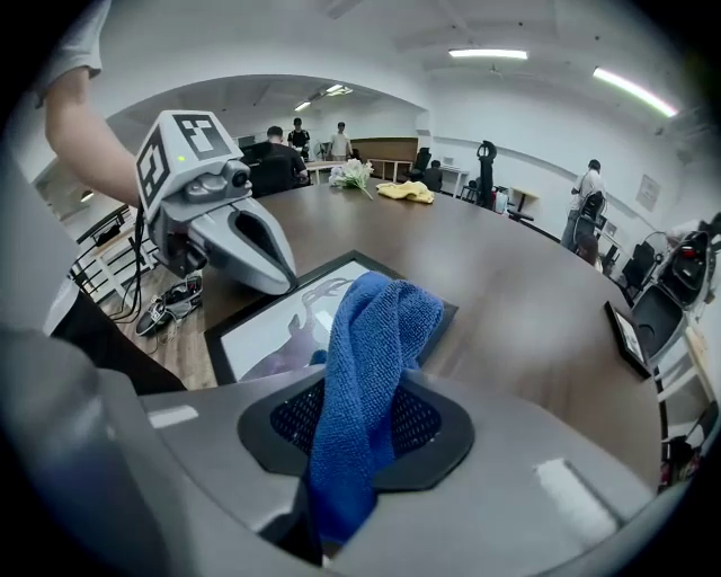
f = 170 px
> farther from camera: the spot at pixel column 427, row 161 or the cloth at column 372, row 338?
(A) the cloth at column 372, row 338 (B) the spot at pixel column 427, row 161
B
> which one closer to camera, the spot at pixel column 297, row 364 or the spot at pixel column 492, row 277?
(A) the spot at pixel column 492, row 277 (B) the spot at pixel column 297, row 364
B
> Tell me the distance between the spot at pixel column 282, row 300 and the cloth at column 372, row 338.
(A) 125 mm (B) 253 mm (C) 62 mm
A
> does the spot at pixel column 436, row 251 exceed 160 mm in distance from the camera
(A) Yes (B) No
A
> How far back is the spot at pixel column 380, row 175 relative to the spot at pixel column 282, row 300, as seen by the camera?
(A) 4491 mm (B) 9076 mm
A
> Give me the range from the camera to the spot at pixel column 339, row 294.
(A) 91 mm (B) 47 mm (C) 176 mm
C
> Estimate the distance that separates the spot at pixel column 436, row 251 and the spot at pixel column 427, row 161.
(A) 4821 mm (B) 22577 mm (C) 10433 mm (D) 2228 mm
A
